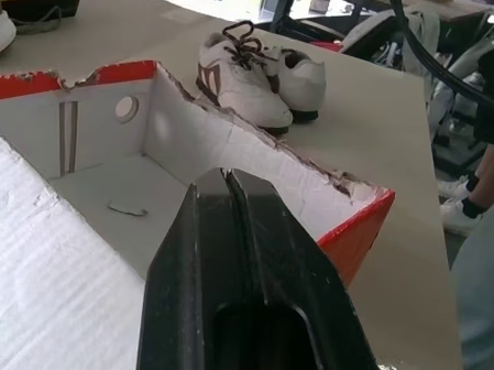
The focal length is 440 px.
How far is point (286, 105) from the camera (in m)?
0.449
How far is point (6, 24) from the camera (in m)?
0.454
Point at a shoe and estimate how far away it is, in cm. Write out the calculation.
Location: (298, 78)
Edges: (295, 51), (295, 121)
Span in the image = 121 - 51 = 70 px
True span ≈ 7.3 cm
Distance from the camera = focal length * true span / span in the image = 440 * 7.3 / 70 = 45.9 cm
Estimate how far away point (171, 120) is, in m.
0.309
